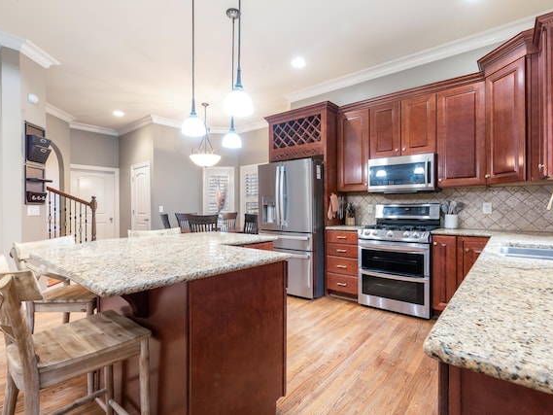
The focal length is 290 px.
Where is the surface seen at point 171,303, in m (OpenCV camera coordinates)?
(-0.44, 0.40, 1.25)

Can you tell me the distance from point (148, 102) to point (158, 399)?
472cm

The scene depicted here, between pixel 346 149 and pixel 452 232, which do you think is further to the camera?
pixel 346 149

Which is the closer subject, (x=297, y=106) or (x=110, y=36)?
(x=110, y=36)

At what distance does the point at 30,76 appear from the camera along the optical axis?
11.2 ft

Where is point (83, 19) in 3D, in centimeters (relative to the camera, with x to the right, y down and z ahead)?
(-183, -177, 282)

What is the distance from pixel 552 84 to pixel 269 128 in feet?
10.2

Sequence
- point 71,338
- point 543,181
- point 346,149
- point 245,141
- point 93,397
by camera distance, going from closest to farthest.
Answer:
point 71,338 → point 93,397 → point 543,181 → point 346,149 → point 245,141

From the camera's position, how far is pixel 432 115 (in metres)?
3.09

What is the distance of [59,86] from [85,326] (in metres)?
4.38

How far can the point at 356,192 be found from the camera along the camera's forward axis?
156 inches

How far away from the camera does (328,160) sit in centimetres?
374

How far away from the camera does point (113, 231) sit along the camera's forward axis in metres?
6.56

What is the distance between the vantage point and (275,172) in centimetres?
390

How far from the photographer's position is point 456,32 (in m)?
2.92

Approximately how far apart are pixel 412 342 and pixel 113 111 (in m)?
5.71

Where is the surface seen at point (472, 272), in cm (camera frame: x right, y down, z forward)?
(75, 25, 110)

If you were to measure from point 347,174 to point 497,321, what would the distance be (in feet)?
10.5

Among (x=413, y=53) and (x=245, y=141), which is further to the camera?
(x=245, y=141)

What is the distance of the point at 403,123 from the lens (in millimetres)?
3282

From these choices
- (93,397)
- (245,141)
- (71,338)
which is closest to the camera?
(71,338)

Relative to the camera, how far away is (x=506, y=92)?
101 inches

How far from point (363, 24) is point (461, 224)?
7.62ft
